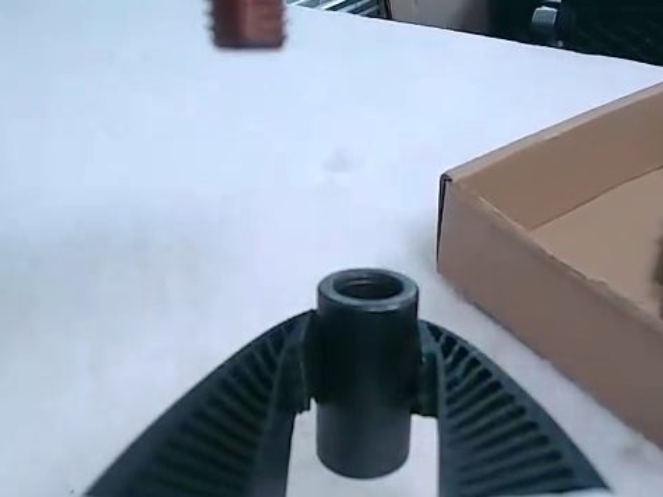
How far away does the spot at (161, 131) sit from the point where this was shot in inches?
14.8 in
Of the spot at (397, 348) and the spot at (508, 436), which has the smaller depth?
the spot at (508, 436)
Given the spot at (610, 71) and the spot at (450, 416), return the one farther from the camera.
the spot at (610, 71)
